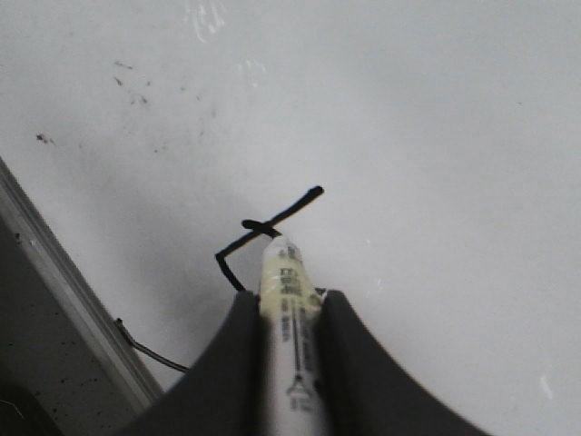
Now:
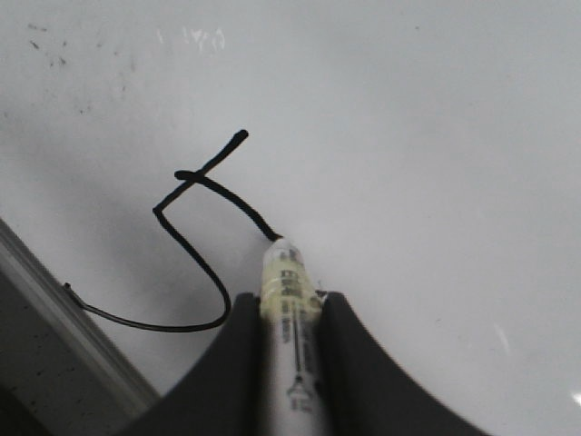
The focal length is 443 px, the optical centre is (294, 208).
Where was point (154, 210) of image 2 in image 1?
[216, 256]
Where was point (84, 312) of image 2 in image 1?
[133, 349]
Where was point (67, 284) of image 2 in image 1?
[119, 320]
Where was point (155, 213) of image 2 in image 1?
[217, 258]
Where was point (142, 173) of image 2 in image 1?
[209, 218]
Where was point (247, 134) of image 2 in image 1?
[322, 191]
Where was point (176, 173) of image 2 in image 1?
[243, 222]
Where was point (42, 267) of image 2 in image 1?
[97, 300]
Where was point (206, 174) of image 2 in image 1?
[273, 226]
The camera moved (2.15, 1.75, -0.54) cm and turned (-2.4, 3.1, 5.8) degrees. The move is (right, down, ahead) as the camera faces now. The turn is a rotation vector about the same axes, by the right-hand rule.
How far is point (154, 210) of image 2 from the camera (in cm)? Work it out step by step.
In image 1: (216, 256)
Lens distortion: small
With the camera's turn undone = (216, 256) rotated by (2.4, -3.1, -5.8) degrees = (196, 247)
Disparity in x = 196 - 154 = 42 px
Pixels from centre = 196 - 294 = -98 px
Depth = (focal length × move right - pixels from centre × move ahead) / disparity = (443 × 2.15 - (-98) × (-0.54)) / 42 = (952.45 - 52.92) / 42 = 899.53 / 42 = 21.4 cm
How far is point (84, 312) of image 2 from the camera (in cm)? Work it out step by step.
In image 1: (133, 349)
Lens distortion: small
With the camera's turn undone = (133, 349) rotated by (2.4, -3.1, -5.8) degrees = (122, 348)
Disparity in x = 122 - 84 = 38 px
Pixels from centre = 122 - 294 = -172 px
Depth = (focal length × move right - pixels from centre × move ahead) / disparity = (443 × 2.15 - (-172) × (-0.54)) / 38 = (952.45 - 92.88) / 38 = 859.57 / 38 = 22.6 cm
